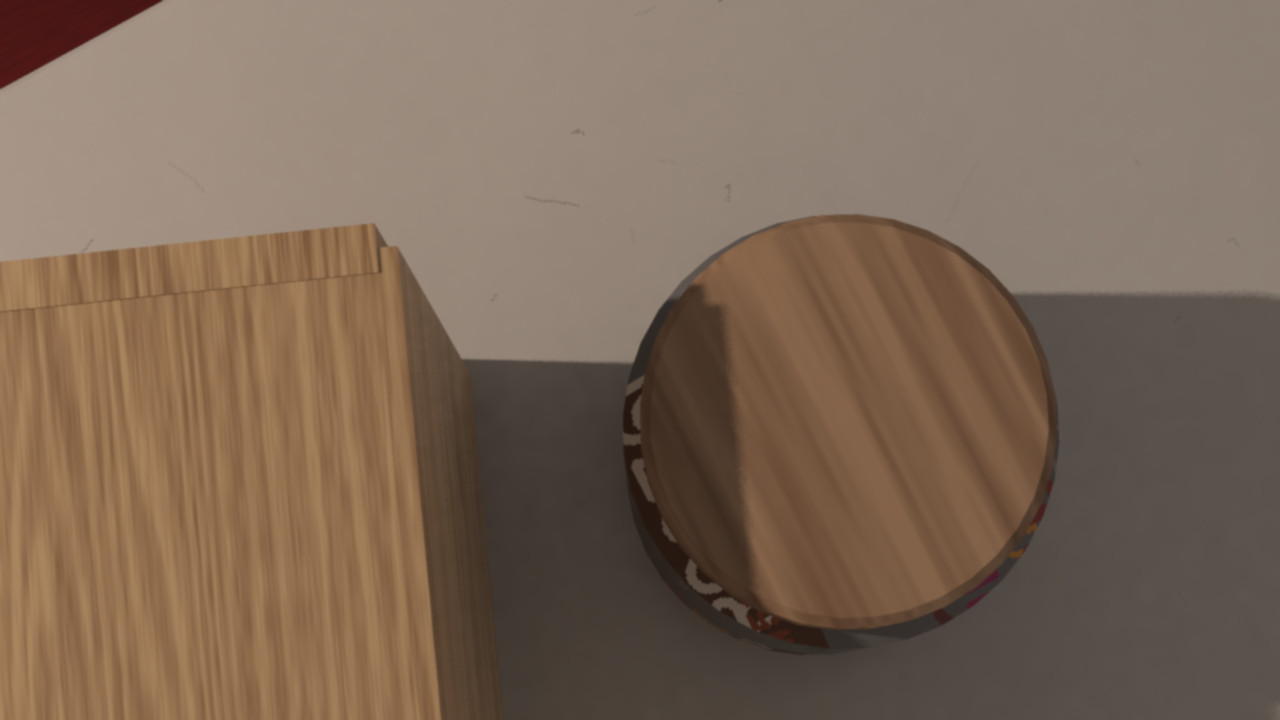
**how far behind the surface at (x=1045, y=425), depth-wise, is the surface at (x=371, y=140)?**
12.6 centimetres

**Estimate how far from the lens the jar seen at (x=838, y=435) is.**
45.1 centimetres

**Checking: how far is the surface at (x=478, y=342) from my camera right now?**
57.1 centimetres

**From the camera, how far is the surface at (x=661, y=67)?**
58.0 centimetres

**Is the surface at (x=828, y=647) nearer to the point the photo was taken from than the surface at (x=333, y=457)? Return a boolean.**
false

